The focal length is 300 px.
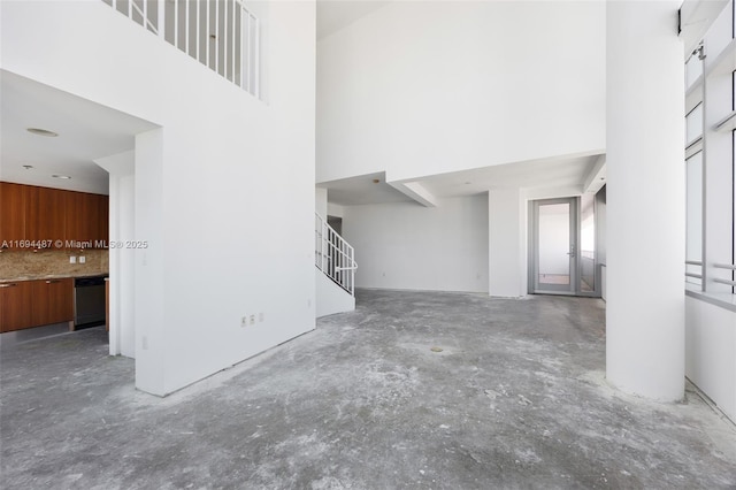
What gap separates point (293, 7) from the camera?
4.09 metres

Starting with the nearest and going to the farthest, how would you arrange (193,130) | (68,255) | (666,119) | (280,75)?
(666,119)
(193,130)
(280,75)
(68,255)

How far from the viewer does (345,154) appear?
6395mm

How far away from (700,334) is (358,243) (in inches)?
316

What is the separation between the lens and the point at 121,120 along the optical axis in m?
2.31

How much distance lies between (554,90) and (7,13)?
5.68m

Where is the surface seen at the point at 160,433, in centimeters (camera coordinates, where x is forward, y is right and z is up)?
(197, -138, -125)

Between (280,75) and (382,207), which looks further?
(382,207)

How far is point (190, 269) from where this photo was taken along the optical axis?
268cm

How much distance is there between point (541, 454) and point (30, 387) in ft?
13.5

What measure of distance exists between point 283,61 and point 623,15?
3.60 m

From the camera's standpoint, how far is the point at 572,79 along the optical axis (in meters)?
4.38

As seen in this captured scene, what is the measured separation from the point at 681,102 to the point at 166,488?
4.19 m

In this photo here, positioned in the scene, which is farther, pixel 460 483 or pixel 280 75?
pixel 280 75

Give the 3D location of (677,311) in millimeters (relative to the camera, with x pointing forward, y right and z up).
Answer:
(2260, 2366, -505)

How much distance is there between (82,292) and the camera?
4.64m

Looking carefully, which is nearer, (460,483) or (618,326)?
(460,483)

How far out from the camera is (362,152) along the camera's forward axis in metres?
6.20

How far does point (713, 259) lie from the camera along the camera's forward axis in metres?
2.56

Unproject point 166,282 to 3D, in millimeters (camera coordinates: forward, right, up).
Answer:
(2479, -1690, -313)

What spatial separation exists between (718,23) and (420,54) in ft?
13.7

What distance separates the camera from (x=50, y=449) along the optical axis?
183 cm

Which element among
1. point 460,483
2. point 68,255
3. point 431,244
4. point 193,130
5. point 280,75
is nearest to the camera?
point 460,483
